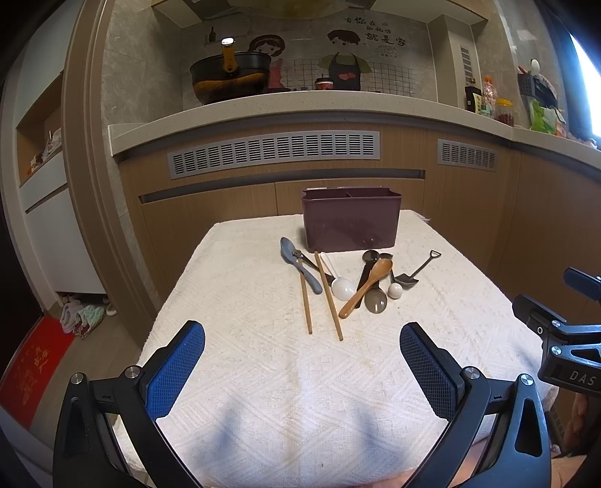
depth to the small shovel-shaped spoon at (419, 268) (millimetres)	363
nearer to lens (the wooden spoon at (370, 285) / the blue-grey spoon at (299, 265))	wooden spoon
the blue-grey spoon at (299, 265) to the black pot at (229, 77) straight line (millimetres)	659
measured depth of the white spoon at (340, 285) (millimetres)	329
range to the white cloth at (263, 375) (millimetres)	214
